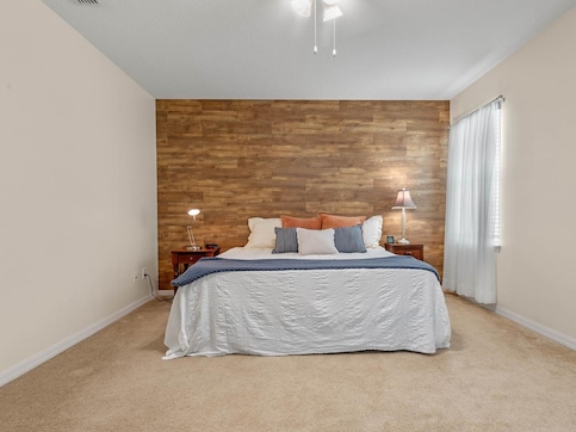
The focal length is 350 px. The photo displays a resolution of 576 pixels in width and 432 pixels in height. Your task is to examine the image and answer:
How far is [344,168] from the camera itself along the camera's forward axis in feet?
15.5

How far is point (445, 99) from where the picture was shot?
465 centimetres

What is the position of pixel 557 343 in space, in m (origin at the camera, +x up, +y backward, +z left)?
(-1.02, -2.65, -2.16)

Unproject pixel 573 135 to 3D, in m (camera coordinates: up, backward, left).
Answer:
(0.62, -2.59, -2.21)

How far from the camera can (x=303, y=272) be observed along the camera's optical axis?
8.66ft

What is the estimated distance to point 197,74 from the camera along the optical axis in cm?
392

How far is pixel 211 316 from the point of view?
8.68 feet

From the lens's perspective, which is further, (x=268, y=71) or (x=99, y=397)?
(x=268, y=71)

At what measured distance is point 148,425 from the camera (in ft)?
5.70

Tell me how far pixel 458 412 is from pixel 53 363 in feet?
8.78

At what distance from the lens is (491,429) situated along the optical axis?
160 centimetres

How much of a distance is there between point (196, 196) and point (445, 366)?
3.61m

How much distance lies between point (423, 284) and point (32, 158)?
117 inches

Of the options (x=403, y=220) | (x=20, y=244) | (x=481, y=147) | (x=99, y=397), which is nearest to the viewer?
(x=99, y=397)

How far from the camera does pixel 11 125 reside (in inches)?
93.7

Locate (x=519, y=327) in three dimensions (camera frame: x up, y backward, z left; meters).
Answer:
(-1.02, -3.05, -2.12)

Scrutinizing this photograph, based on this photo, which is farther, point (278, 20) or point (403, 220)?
point (403, 220)

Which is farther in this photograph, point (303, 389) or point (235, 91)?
point (235, 91)

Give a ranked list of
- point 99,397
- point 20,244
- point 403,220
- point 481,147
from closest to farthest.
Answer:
point 99,397 < point 20,244 < point 481,147 < point 403,220

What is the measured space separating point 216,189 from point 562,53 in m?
3.88

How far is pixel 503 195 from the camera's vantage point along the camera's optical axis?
3.44 m

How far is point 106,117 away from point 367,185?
3142mm

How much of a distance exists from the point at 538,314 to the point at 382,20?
9.25 feet
